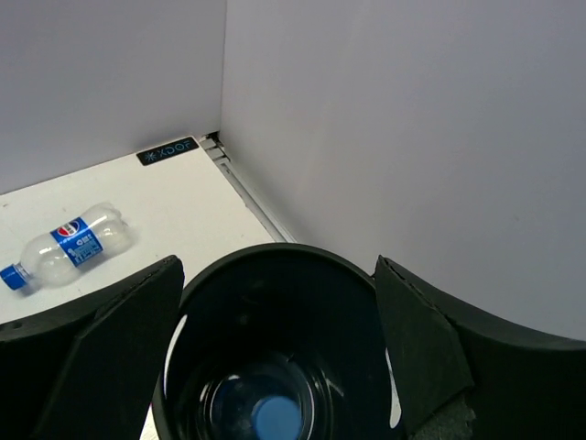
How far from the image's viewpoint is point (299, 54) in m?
0.452

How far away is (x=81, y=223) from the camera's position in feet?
1.574

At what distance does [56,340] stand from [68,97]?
53.7 centimetres

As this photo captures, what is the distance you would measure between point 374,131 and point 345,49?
94 millimetres

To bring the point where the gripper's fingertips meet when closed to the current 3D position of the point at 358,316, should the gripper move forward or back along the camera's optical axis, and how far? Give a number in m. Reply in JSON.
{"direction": "forward", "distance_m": 0.159}

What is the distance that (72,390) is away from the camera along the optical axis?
0.252 ft

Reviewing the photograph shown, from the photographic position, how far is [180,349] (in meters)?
0.271

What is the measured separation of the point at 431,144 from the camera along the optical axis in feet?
1.180

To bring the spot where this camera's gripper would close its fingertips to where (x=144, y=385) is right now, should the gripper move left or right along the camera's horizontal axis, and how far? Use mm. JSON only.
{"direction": "left", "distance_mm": 41}

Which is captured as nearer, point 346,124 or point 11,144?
point 346,124

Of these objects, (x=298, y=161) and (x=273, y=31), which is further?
(x=298, y=161)

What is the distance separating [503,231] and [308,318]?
0.204 meters

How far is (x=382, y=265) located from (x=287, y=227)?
1.643ft

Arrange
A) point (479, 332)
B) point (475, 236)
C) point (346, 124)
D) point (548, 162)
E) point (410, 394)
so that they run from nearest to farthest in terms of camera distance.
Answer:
point (479, 332), point (410, 394), point (548, 162), point (475, 236), point (346, 124)

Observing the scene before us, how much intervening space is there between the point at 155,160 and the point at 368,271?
0.417 metres

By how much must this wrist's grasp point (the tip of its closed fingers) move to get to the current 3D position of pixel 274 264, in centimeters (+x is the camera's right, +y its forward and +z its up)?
(-1.0, 15.4, -1.6)

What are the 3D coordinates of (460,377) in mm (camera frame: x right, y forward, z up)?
(34, 72, -31)

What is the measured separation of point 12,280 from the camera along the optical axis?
444 millimetres

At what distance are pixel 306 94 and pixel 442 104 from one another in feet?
0.647

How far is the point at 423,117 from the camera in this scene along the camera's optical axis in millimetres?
354

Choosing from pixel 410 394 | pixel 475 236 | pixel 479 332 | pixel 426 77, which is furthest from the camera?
pixel 475 236

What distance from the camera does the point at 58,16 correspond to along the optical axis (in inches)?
16.47

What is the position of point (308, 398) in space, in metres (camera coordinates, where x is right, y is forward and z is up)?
(0.015, 0.368, -0.178)

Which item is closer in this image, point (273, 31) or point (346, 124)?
point (346, 124)

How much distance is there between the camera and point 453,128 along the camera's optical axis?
1.097ft

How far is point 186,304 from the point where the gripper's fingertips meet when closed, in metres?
0.137

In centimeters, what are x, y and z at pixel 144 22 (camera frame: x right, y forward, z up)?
(-20.2, 48.1, 27.5)
